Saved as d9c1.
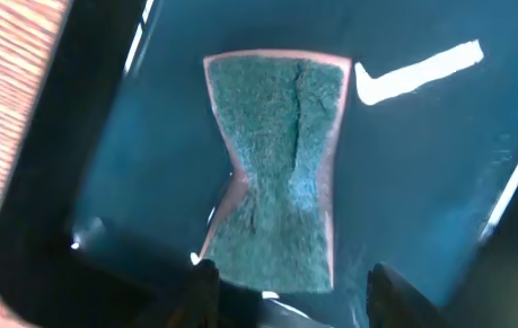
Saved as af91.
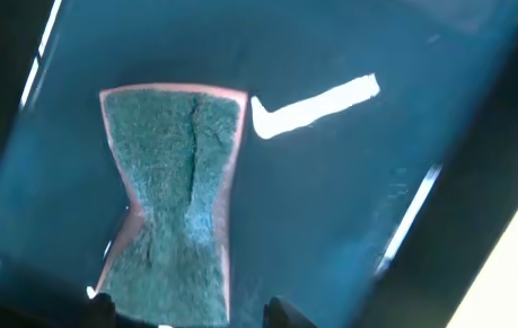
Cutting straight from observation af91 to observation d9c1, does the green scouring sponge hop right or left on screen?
right

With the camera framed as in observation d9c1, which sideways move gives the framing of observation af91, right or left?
right

